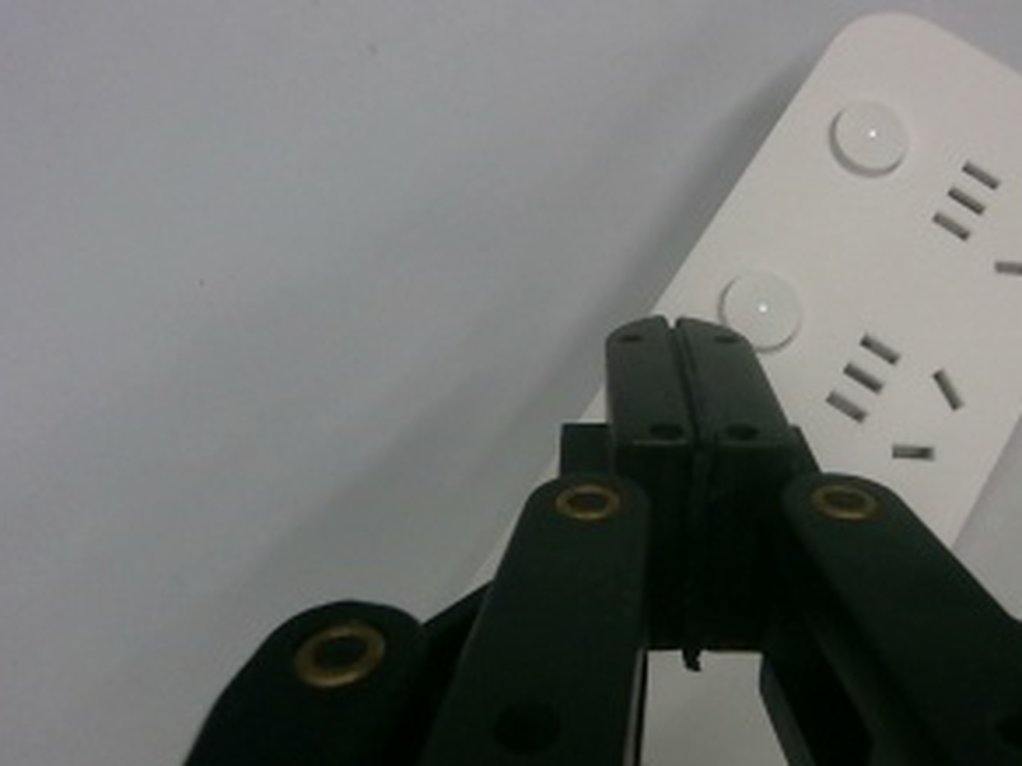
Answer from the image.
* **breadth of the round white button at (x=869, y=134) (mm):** 15
